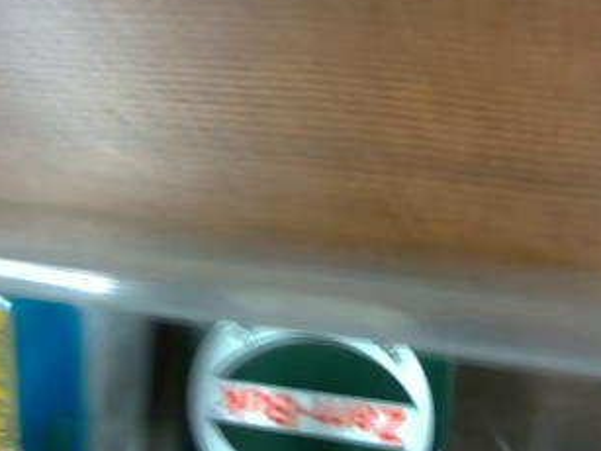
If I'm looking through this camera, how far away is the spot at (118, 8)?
Looks like 174 mm.
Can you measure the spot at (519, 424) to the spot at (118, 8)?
I'd say 154 mm.
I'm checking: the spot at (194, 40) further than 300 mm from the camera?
no
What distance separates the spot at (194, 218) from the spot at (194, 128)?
I get 24 mm.
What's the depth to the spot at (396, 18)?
Around 161 mm.
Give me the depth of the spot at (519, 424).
Somewhere near 165 mm.
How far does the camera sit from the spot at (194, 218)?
It's roughly 176 mm from the lens.
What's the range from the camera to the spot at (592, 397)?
The spot at (592, 397) sits about 161 mm away.
